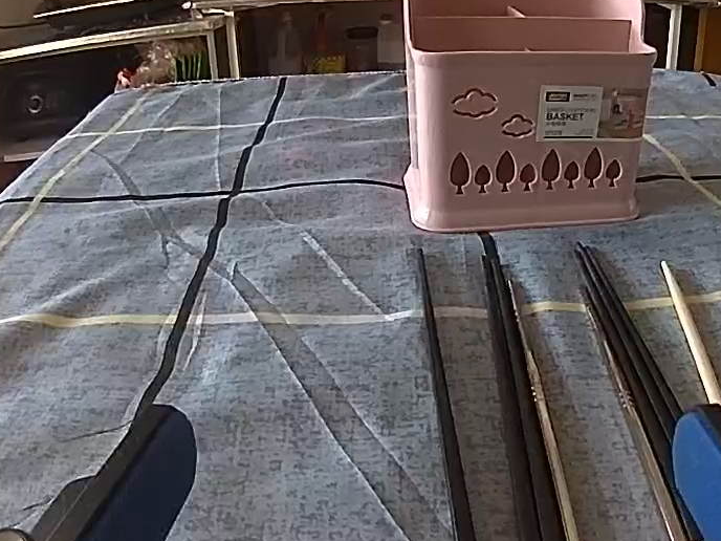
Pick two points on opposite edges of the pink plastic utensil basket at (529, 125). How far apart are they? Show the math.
Real span ≈ 14.5 cm
Edge pixels: (408, 106), (647, 104)
Apparent span = √((647 − 408)² + (106 − 104)²) = 239 px
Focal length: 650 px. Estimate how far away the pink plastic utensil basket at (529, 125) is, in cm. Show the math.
Depth = focal length × real span / apparent span = 650 × 14.5 / 239 = 39.4 cm
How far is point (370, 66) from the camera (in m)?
1.689
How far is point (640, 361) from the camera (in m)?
0.277
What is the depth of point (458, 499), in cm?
21.3
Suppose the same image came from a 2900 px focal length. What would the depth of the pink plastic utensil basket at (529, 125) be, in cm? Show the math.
Depth = focal length × real span / apparent span = 2900 × 14.5 / 239 = 175.9 cm
